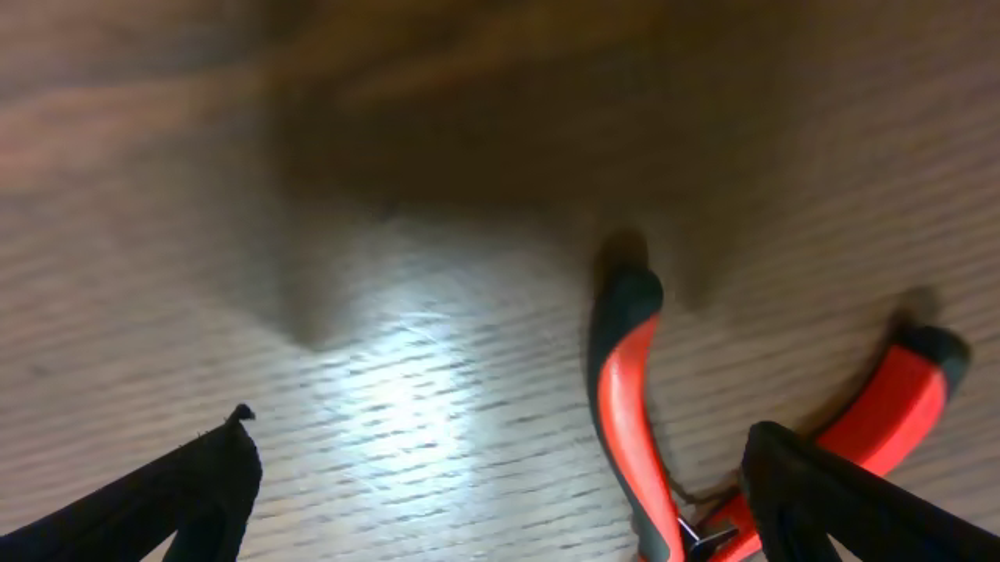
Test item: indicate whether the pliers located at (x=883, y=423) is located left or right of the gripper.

Right

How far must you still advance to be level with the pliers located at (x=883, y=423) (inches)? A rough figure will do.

1 in

